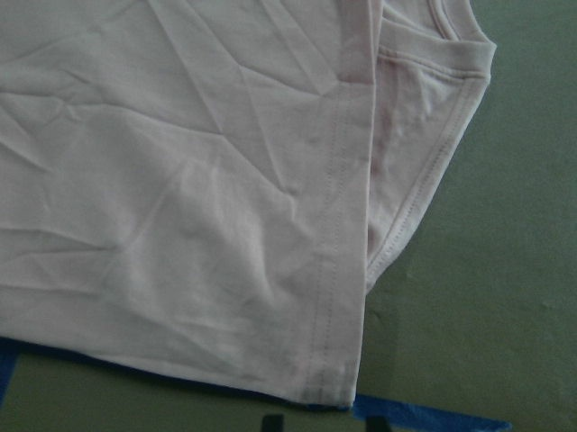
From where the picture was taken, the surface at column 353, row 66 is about 0.221 m away.
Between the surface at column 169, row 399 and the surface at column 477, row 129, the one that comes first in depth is the surface at column 169, row 399.
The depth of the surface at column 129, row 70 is 0.211 m.
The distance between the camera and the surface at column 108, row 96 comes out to 0.206 m.
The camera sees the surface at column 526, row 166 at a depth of 0.214 m.
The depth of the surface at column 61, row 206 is 0.190 m.
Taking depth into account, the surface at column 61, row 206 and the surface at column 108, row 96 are 0.059 m apart.
